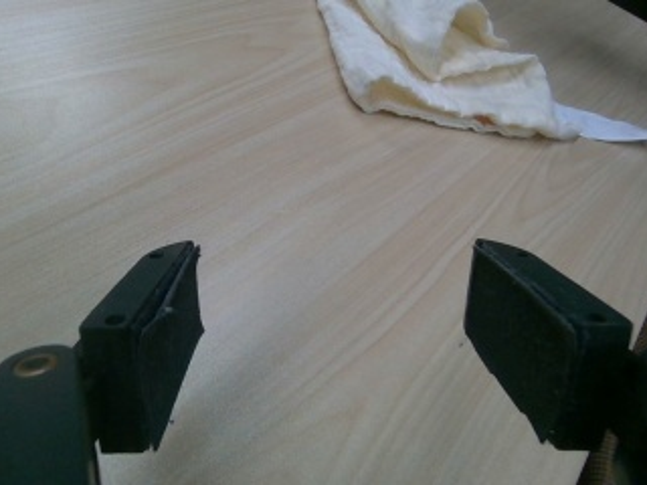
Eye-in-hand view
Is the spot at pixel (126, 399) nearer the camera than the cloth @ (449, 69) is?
Yes.
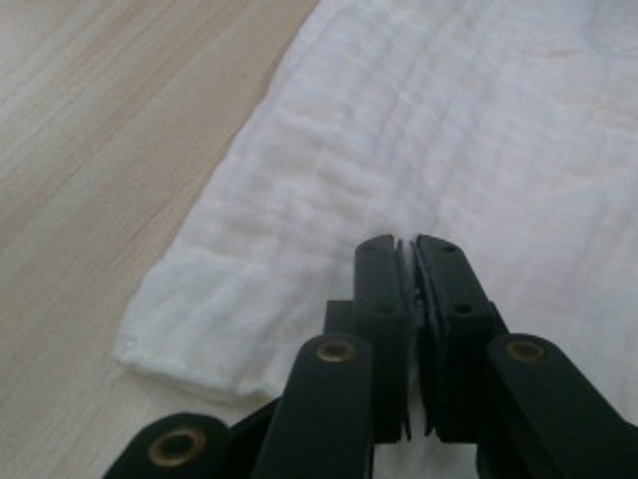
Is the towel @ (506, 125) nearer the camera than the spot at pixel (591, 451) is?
No.
